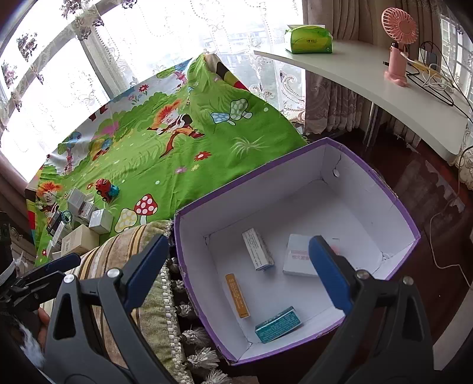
**Question:** Find the depth of the orange slim box at <237, 294>. Answer in centimeters. Roughly is fine. Number only.
**Answer:** 26

**Question:** The teal box at <278, 324> or the green tissue pack, which one's closer?
**Answer:** teal box

**Question:** What's the camera's distance to the white long box at <258, 250>? Answer in centimeters. Roughly is fine. Number only.
**Answer:** 28

